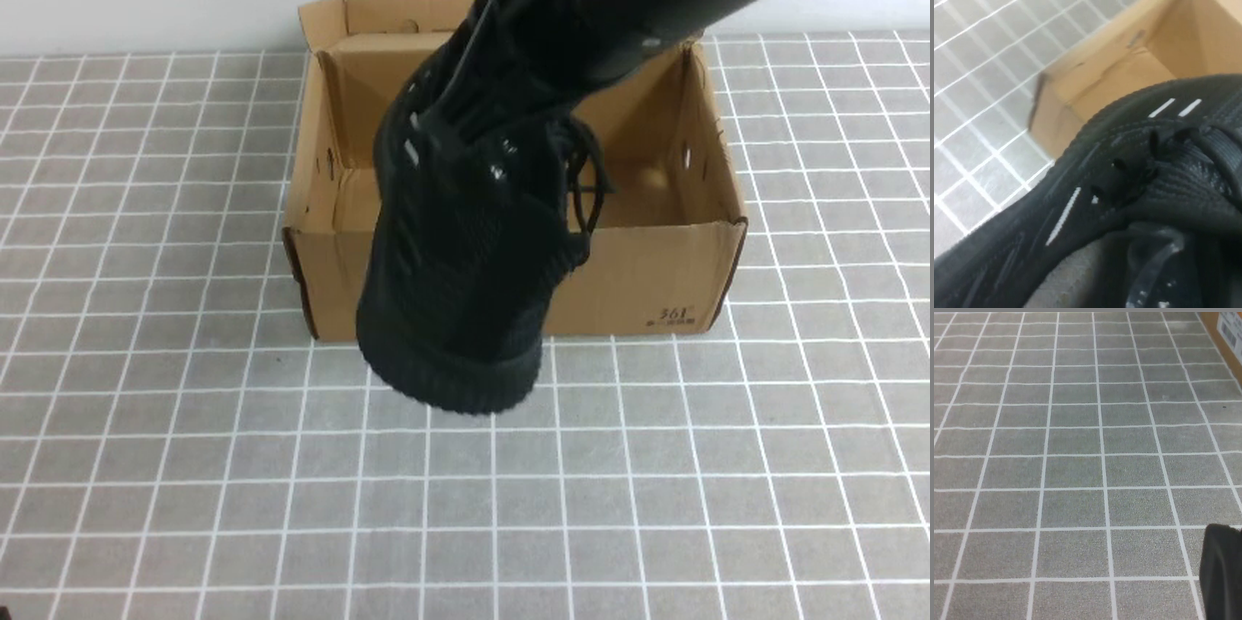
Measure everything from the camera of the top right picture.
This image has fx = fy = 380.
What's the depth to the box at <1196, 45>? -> 47.1 cm.
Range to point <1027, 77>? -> It's roughly 48.0 cm from the lens.
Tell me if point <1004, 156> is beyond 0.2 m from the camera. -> yes
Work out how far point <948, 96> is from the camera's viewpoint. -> Approximately 44.8 cm.
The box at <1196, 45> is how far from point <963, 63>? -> Approximately 28.0 cm.
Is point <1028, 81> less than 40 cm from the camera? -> no
